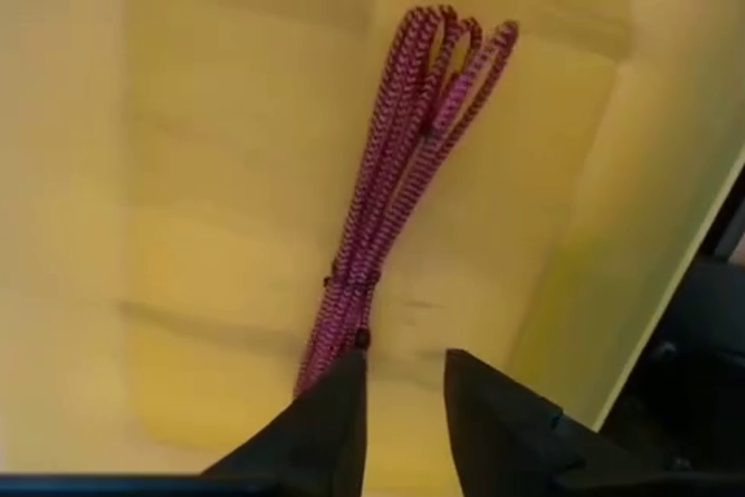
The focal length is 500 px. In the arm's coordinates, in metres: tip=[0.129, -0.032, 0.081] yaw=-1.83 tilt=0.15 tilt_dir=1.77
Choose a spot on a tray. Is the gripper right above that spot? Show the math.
Tray: at (104, 233)
Spot straight below the gripper: (423, 230)
Gap right in the picture ≈ -0.131 m
Gap up in the picture ≈ -0.006 m
Picture right, in the arm's axes = (cos(yaw), sin(yaw)) = (cos(-1.83), sin(-1.83)) = (-0.256, -0.967)
Picture up, in the arm's axes = (-sin(yaw), cos(yaw)) = (0.967, -0.256)
Move = gap right × picture right + gap up × picture up = -0.131 × (-0.256, -0.967) + (-0.006) × (0.967, -0.256) = (0.028, 0.128) m
New position = tip + move = (0.129, -0.032) + (0.028, 0.128) = (0.157, 0.096) m
Distance to move = √(0.028² + 0.128²) = 0.131 m
Lined up (within 0.02 m)? 0.131 ≥ 0.02, so no
